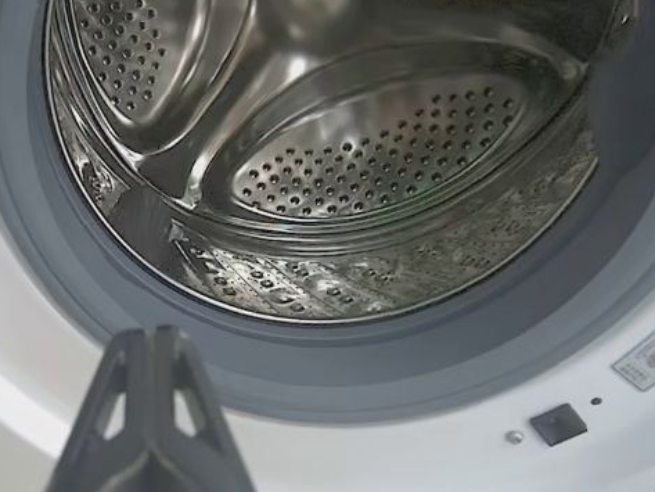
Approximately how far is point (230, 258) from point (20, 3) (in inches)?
18.02

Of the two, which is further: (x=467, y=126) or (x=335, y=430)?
(x=467, y=126)

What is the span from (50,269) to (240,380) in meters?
0.127

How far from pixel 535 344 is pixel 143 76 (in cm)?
48.6

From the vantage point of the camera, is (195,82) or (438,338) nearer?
(438,338)

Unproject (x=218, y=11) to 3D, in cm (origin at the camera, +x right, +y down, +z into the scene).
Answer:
(-10.5, -22.3, 66.7)

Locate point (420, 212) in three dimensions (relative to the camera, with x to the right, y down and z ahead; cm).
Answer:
(9.5, -3.4, 79.3)

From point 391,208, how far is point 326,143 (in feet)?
0.351

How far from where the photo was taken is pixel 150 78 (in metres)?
0.700

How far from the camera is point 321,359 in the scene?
0.427 meters

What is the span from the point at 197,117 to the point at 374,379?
0.414 m

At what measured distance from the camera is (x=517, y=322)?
0.392m

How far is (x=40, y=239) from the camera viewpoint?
1.153 ft

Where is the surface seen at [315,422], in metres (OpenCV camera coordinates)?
(-0.007, 0.103, 0.405)

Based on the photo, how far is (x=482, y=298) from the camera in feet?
1.401

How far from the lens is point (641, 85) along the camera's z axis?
0.366m

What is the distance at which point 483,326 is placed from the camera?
1.331 feet

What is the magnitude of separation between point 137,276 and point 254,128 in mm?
339

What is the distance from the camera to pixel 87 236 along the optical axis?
0.405m

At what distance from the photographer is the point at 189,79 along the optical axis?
27.57 inches
